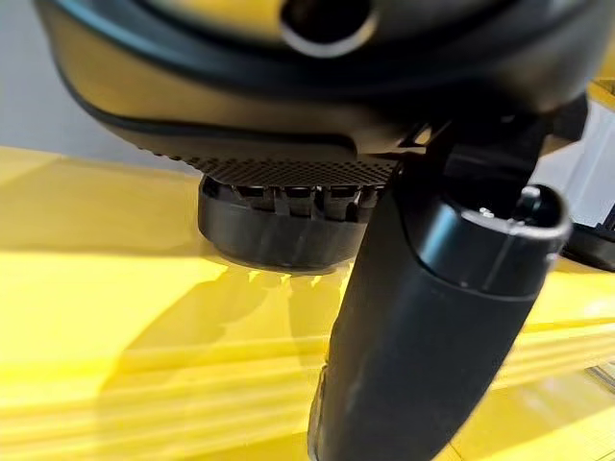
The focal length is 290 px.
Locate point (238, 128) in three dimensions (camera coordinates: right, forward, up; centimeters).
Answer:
(-1.7, 6.0, 2.4)

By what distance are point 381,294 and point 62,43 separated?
76 mm

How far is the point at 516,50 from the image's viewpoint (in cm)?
4.6

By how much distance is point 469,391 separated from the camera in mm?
72

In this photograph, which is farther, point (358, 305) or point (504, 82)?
point (358, 305)

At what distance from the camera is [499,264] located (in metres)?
0.057

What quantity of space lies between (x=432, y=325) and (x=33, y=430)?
17.8 cm

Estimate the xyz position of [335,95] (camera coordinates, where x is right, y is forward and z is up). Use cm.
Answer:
(0.2, 5.2, 2.6)

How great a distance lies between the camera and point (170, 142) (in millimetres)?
66

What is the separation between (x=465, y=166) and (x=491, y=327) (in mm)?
34

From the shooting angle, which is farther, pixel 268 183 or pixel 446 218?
pixel 268 183

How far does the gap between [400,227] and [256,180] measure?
1.96 inches

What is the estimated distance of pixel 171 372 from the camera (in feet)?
0.455

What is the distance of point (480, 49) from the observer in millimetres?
47

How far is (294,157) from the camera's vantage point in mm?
73

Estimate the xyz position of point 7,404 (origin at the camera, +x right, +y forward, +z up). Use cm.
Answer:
(-13.1, 11.8, -6.7)

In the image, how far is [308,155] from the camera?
7.0cm

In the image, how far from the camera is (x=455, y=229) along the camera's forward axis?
0.057 m

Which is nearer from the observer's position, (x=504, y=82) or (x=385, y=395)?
(x=504, y=82)
